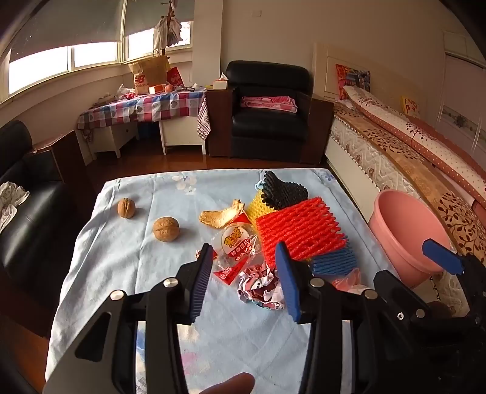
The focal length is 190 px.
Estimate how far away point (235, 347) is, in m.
0.152
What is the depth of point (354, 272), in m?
0.189
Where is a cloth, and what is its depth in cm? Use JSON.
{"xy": [121, 257], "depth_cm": 22.2}
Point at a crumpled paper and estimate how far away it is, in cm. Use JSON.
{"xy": [261, 285], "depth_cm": 17.6}
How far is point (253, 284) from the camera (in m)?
0.178
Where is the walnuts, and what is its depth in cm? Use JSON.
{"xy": [165, 228], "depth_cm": 24.0}
